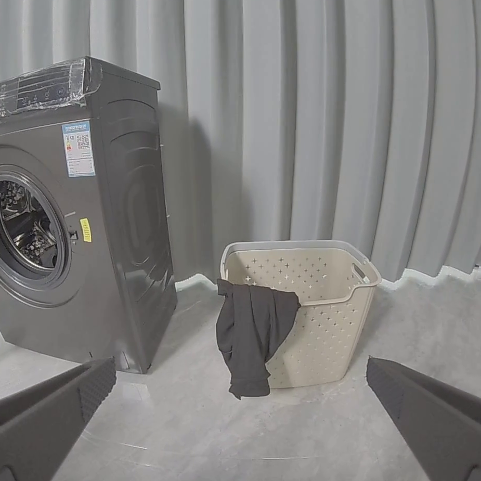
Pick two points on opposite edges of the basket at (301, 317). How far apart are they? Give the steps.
Actual size ≈ 42.1 cm
Edges: (299, 240), (303, 386)
Size in the image = √((303 − 299)² + (386 − 240)²) = 146 px
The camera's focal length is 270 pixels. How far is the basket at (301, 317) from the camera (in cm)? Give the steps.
Distance = focal length × actual size / size in the image = 270 × 42.1 / 146 = 77.9 cm
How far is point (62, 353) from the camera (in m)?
0.73
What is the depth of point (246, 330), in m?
0.54
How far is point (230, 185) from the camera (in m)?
1.07
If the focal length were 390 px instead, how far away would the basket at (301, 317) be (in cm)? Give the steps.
Distance = focal length × actual size / size in the image = 390 × 42.1 / 146 = 112.5 cm
